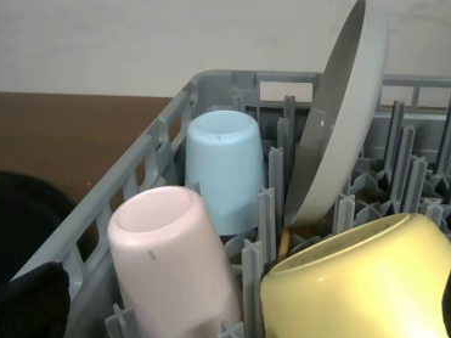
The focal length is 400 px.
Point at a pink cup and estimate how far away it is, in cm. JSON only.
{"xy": [173, 266], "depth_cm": 21.3}
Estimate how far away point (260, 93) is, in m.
0.467
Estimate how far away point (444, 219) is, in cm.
35.8
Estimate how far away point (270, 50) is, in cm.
59.3
